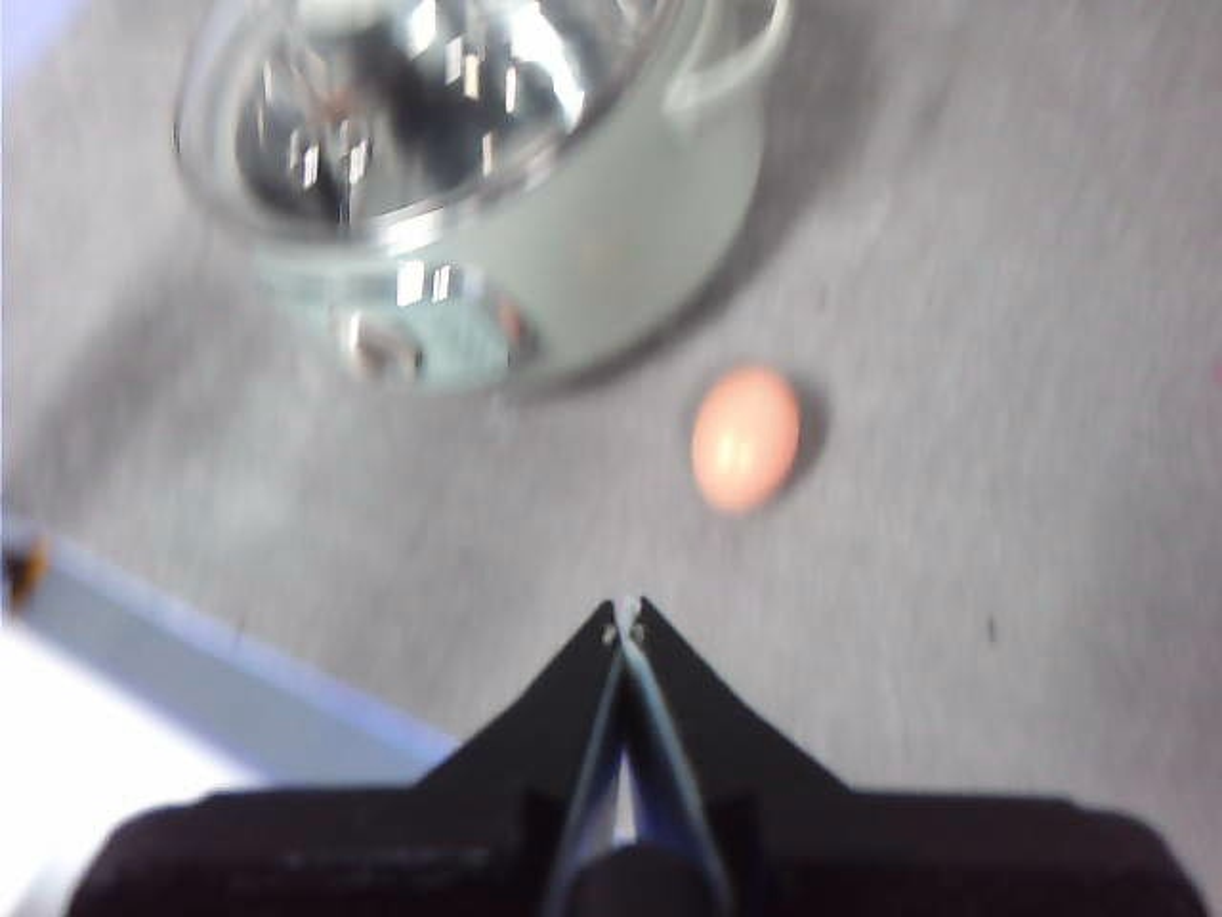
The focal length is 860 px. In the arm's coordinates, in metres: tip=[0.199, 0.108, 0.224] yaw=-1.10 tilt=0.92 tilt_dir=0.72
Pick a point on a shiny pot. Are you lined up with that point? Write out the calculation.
Shiny pot: at (482, 190)
Going straight down, the gripper lands at: (802, 810)
Error right in the image: about -0.076 m
Error up in the image: about 0.187 m
Image right, in the arm's axes = (cos(yaw), sin(yaw)) = (cos(-1.10), sin(-1.10)) = (0.454, -0.891)
Image up, in the arm's axes = (-sin(yaw), cos(yaw)) = (0.891, 0.454)
Move = error right * image right + error up * image up = -0.076 * (0.454, -0.891) + 0.187 * (0.891, 0.454) = (0.132, 0.153) m
Target = tip + move = (0.199, 0.108) + (0.132, 0.153) = (0.331, 0.261) m
Distance to move = sqrt(0.132^2 + 0.153^2) = 0.202 m
Lined up (within 0.02 m)? 0.202 >= 0.02, so no
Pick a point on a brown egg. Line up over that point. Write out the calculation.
Brown egg: at (749, 421)
Going straight down, the gripper lands at: (802, 810)
Error right in the image: about -0.002 m
Error up in the image: about 0.140 m
Image right, in the arm's axes = (cos(yaw), sin(yaw)) = (cos(-1.10), sin(-1.10)) = (0.454, -0.891)
Image up, in the arm's axes = (-sin(yaw), cos(yaw)) = (0.891, 0.454)
Move = error right * image right + error up * image up = -0.002 * (0.454, -0.891) + 0.140 * (0.891, 0.454) = (0.124, 0.065) m
Target = tip + move = (0.199, 0.108) + (0.124, 0.065) = (0.323, 0.173) m
Distance to move = sqrt(0.124^2 + 0.065^2) = 0.140 m
Lined up already (within 0.02 m)? 0.140 >= 0.02, so no
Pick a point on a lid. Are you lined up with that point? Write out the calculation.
Lid: at (340, 119)
Going straight down, the gripper lands at: (802, 810)
Error right in the image: about -0.198 m
Error up in the image: about 0.331 m
Image right, in the arm's axes = (cos(yaw), sin(yaw)) = (cos(-1.10), sin(-1.10)) = (0.454, -0.891)
Image up, in the arm's axes = (-sin(yaw), cos(yaw)) = (0.891, 0.454)
Move = error right * image right + error up * image up = -0.198 * (0.454, -0.891) + 0.331 * (0.891, 0.454) = (0.205, 0.327) m
Target = tip + move = (0.199, 0.108) + (0.205, 0.327) = (0.404, 0.435) m
Distance to move = sqrt(0.205^2 + 0.327^2) = 0.386 m
Lined up (within 0.02 m)? 0.386 >= 0.02, so no
